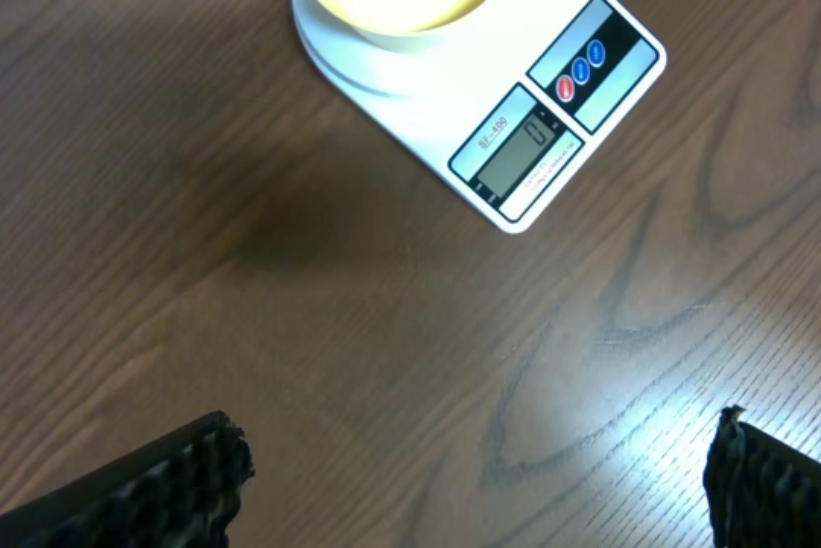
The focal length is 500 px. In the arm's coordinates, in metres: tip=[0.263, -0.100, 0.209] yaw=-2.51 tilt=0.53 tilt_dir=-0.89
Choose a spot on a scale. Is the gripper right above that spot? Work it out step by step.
Scale: pixel (504, 101)
Going straight down, the gripper lands at: (486, 353)
Error right in the image ≈ 0.009 m
Error up in the image ≈ 0.152 m
Image right, in the arm's axes = (cos(yaw), sin(yaw)) = (cos(-2.51), sin(-2.51)) = (-0.807, -0.590)
Image up, in the arm's axes = (-sin(yaw), cos(yaw)) = (0.590, -0.807)
Move = error right · image right + error up · image up = 0.009 · (-0.807, -0.590) + 0.152 · (0.590, -0.807) = (0.082, -0.128) m
Goal = tip + move = (0.263, -0.100) + (0.082, -0.128) = (0.345, -0.228) m
Length of the move = √(0.082² + (-0.128)²) = 0.152 m
Lined up (within 0.02 m)? 0.152 ≥ 0.02, so no
